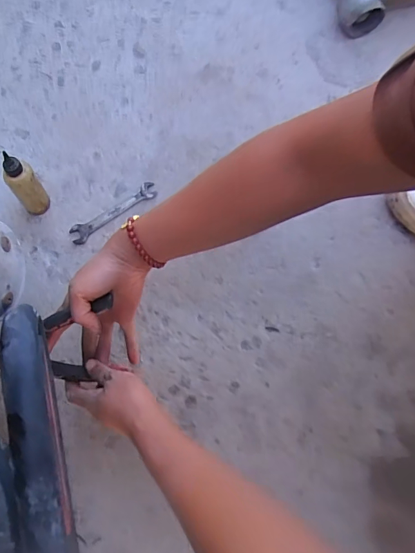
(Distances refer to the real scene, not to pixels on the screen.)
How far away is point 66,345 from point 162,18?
1.837 ft

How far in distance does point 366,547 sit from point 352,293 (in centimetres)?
29.9

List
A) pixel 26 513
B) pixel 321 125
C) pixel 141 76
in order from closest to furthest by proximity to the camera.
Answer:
pixel 26 513 → pixel 321 125 → pixel 141 76

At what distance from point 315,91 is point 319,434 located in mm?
511

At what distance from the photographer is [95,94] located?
25.94 inches

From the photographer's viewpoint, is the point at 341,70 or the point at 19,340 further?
the point at 341,70

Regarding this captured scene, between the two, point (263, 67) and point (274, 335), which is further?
point (263, 67)

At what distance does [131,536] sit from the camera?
21.65 inches

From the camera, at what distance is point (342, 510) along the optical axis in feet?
1.881

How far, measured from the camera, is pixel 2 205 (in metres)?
0.599

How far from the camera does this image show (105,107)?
2.147ft

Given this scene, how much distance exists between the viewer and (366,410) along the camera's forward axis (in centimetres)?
60.9

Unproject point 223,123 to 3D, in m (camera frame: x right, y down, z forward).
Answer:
(0.023, -0.244, 0.673)

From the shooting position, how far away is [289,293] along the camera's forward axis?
627 millimetres

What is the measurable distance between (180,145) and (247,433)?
1.390 feet

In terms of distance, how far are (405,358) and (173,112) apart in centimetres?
48.5

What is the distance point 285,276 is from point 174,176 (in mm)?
215

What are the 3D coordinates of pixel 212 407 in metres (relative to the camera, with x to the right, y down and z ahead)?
(0.002, 0.169, 0.593)

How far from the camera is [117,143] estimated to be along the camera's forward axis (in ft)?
2.114

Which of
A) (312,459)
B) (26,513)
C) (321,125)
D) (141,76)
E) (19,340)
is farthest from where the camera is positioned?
(141,76)

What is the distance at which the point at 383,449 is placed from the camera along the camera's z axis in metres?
0.598

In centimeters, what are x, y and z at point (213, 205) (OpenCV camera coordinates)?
(0.4, -6.9, 41.0)

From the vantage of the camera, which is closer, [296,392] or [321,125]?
[321,125]
